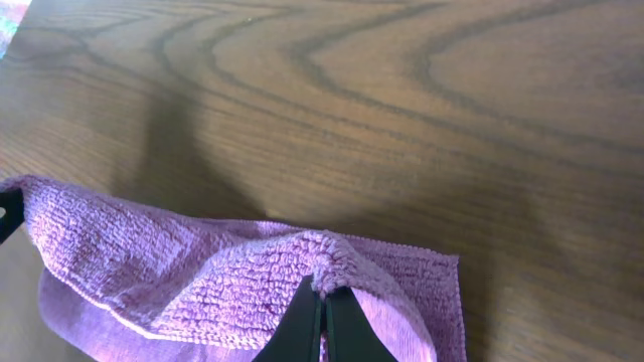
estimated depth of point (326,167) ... 20.9 centimeters
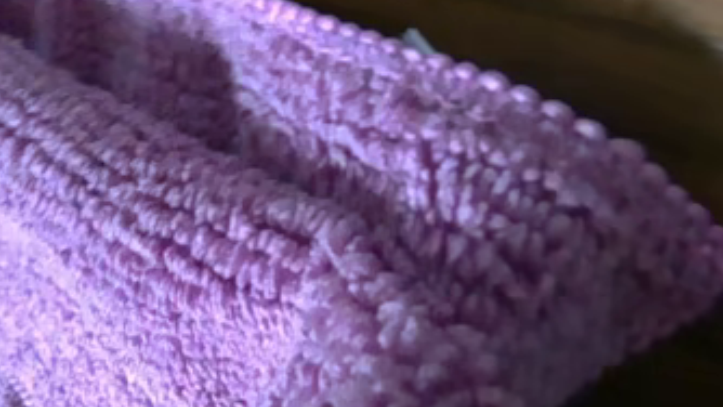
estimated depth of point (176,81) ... 10.6 centimeters
